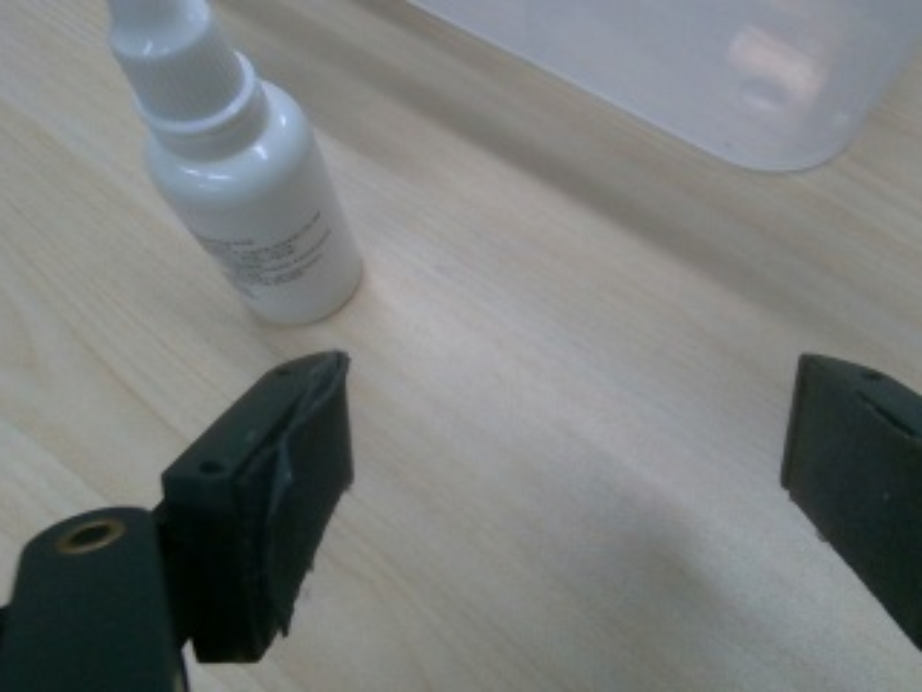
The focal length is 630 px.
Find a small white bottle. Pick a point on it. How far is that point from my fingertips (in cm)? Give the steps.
Where the fingertips would meet: pixel (558, 382), depth ≈ 11.2 cm
Small white bottle: pixel (237, 165), depth ≈ 10.7 cm
Forward = object depth - fingertip depth = 10.7 - 11.2 = -0.5 cm
Right of the fingertips ≈ -5.5 cm
Down from the fingertips ≈ -3.7 cm
Total distance = sqrt(forward^2 + right^2 + down^2) = sqrt((-0.5)^2 + (-5.5)^2 + (-3.7)^2) = 6.6 cm
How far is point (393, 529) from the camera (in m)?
0.133
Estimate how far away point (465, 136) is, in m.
0.178
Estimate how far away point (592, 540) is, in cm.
13.1
